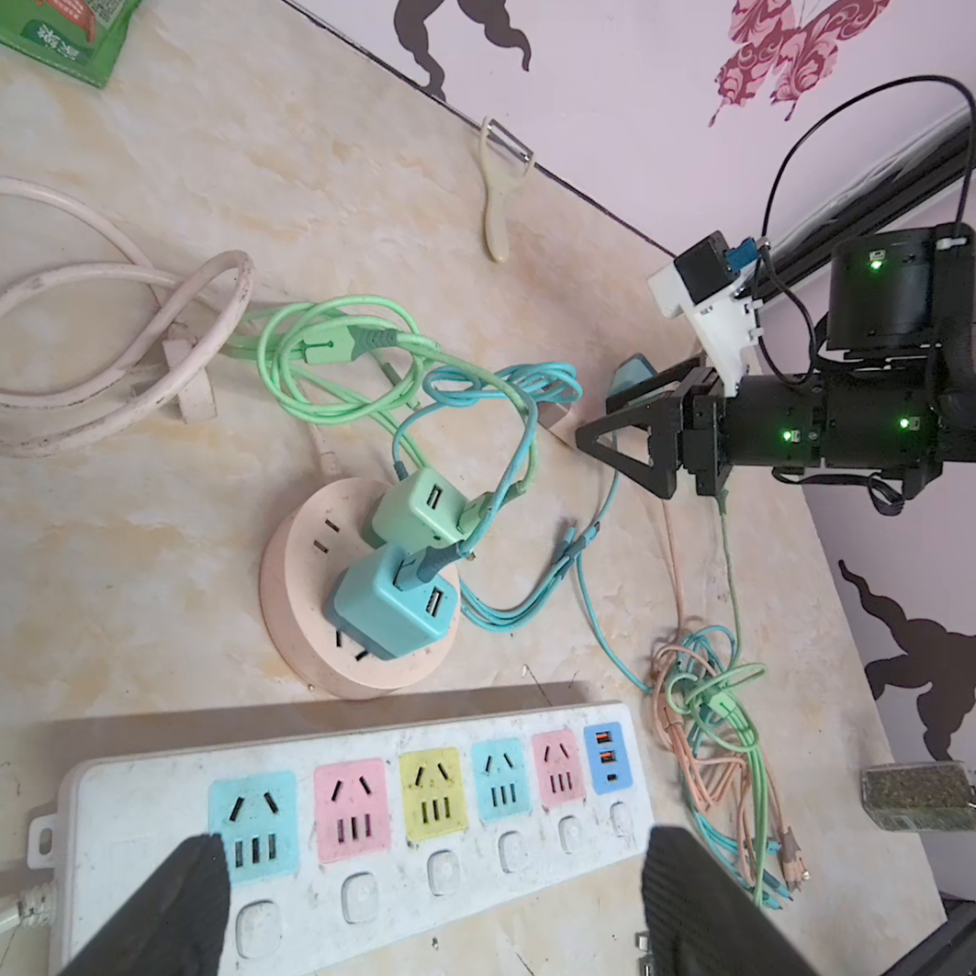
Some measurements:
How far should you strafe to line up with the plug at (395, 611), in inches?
Best guess: 0.5 inches left.

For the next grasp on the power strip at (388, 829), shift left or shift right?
The power strip at (388, 829)? left.

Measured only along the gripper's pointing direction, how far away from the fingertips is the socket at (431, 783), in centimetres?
About 13.9 centimetres along the axis.

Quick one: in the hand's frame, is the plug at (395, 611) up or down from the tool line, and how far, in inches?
The gripper's vertical error to the plug at (395, 611), expressed in its own frame, is 2.2 inches down.

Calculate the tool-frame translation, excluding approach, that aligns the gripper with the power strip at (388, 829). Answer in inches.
You'd move 0.6 inches left and 5.5 inches down.

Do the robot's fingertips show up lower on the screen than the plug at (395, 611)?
Yes.

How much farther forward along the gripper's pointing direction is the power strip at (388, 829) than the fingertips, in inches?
Around 4.6 inches to go.

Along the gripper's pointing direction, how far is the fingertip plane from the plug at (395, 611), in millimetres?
Something like 147 millimetres.

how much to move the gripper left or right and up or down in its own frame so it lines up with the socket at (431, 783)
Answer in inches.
The gripper should go 0.1 inches right and 5.5 inches down.

